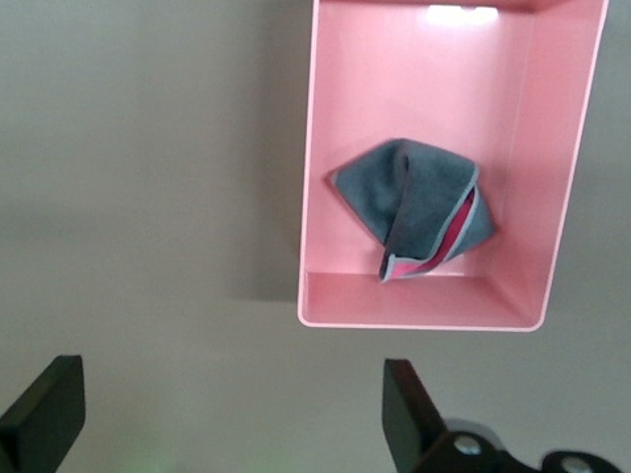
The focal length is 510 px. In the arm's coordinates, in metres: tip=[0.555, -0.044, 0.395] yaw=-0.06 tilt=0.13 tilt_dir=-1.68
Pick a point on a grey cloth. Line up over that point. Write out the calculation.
Grey cloth: pixel (407, 189)
Spot straight below the gripper: (260, 149)
Error right in the image ≈ 0.155 m
Error up in the image ≈ -0.039 m
Image right, in the arm's axes = (cos(yaw), sin(yaw)) = (cos(-0.06), sin(-0.06)) = (0.998, -0.060)
Image up, in the arm's axes = (-sin(yaw), cos(yaw)) = (0.060, 0.998)
Move = error right × image right + error up × image up = 0.155 × (0.998, -0.060) + (-0.039) × (0.060, 0.998) = (0.152, -0.048) m
Goal = tip + move = (0.555, -0.044) + (0.152, -0.048) = (0.707, -0.092) m
Distance to move = √(0.152² + (-0.048)²) = 0.159 m
Already lined up (within 0.02 m)? 0.159 ≥ 0.02, so no
